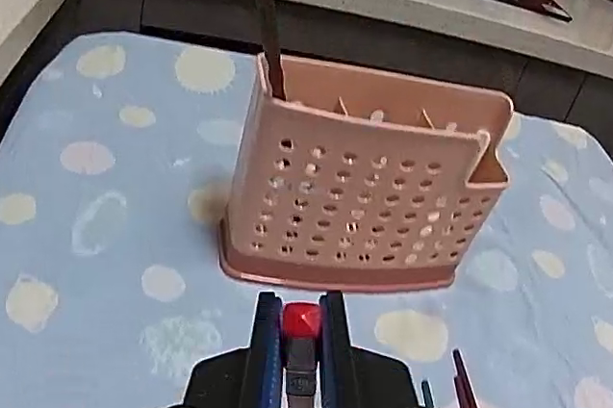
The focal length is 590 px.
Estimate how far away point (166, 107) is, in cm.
54.4
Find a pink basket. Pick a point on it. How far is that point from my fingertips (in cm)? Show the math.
Where the fingertips would meet: at (298, 308), depth ~ 13.1 cm
Pink basket: at (365, 183), depth ~ 36.2 cm
Forward = object depth - fingertip depth = 36.2 - 13.1 = 23.1 cm
Right of the fingertips ~ 4.1 cm
Down from the fingertips ~ -1.7 cm
Distance = sqrt(forward**2 + right**2 + down**2) = sqrt(23.1**2 + 4.1**2 + (-1.7)**2) = 23.5 cm
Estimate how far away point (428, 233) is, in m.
0.403
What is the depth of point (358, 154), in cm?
34.7
